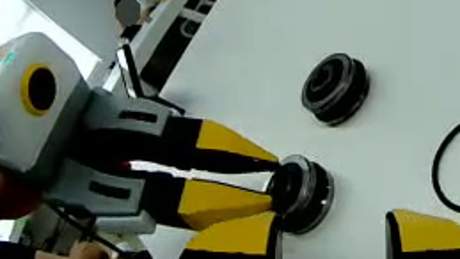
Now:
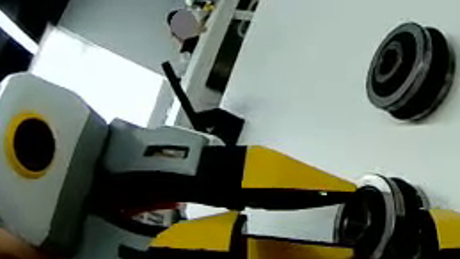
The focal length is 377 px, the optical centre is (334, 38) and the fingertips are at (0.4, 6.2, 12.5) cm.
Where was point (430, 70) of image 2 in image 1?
[349, 89]
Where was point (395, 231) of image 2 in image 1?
[307, 197]
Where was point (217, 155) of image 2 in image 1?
[179, 123]
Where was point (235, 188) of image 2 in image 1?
[190, 148]
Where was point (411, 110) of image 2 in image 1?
[330, 115]
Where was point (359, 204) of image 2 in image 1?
[285, 175]
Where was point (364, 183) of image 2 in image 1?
[290, 161]
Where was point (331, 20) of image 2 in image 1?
[279, 38]
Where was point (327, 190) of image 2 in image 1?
[259, 158]
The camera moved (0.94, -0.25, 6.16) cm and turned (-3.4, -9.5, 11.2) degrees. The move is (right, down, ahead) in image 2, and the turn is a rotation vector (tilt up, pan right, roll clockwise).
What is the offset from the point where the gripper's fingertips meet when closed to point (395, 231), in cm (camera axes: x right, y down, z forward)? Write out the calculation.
In image 1: (307, 197)
Lens distortion: too large to triangulate
Depth ~ 11.9 cm
Right of the camera ~ 2.2 cm
Down from the camera ~ 6.8 cm
From the fingertips = (right, down, depth) - fingertips = (2.2, 6.8, 11.9) - (0.4, 6.2, 12.5) = (1.8, 0.6, -0.6) cm
Would closing now pinch that exact spot? yes
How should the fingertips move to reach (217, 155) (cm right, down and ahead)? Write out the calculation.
In image 1: (179, 123)
Lens distortion: large, but it mostly cancels out here
With the camera's turn undone = (179, 123) rotated by (3.4, 9.5, -11.2) degrees = (265, 117)
Parallax in x = 265 - 217 = 48 px
Pixels from centre = 265 - 334 = -69 px
Depth = (focal length * move right - pixels from centre * move ahead) / parallax = (377 * 0.94 - (-69) * 6.16) / 48 = (354.38 - (-425.04)) / 48 = 779.42 / 48 = 16.2 cm
Right of the camera ~ -5.4 cm
Down from the camera ~ 5.4 cm
From the fingertips = (right, down, depth) - fingertips = (-5.4, 5.4, 16.2) - (0.4, 6.2, 12.5) = (-5.8, -0.8, 3.7) cm
Would closing now pinch that exact spot? no
